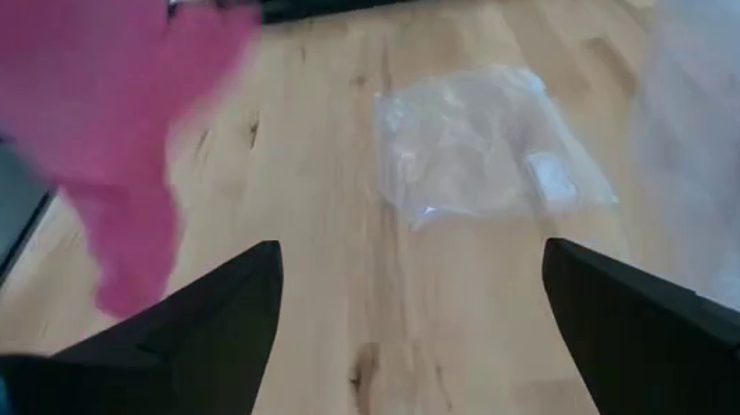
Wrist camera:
Query: is the wrapper at 486,141 closer than 800 millimetres to the camera
Result: yes
Query: is the point at 410,139 closer than 500 millimetres to the camera
Result: yes
Query: is the point at 192,221 closer than 700 millimetres to the camera
Result: yes
Query: is the point at 342,319 closer than 180 millimetres to the camera
Result: no
Query: is the point at 186,298 closer than 140 millimetres to the camera
Result: yes
Query: is the point at 652,151 closer than 680 millimetres to the camera
Result: yes
Query: Less than 130 millimetres between the lens and the point at 716,150?
Result: no
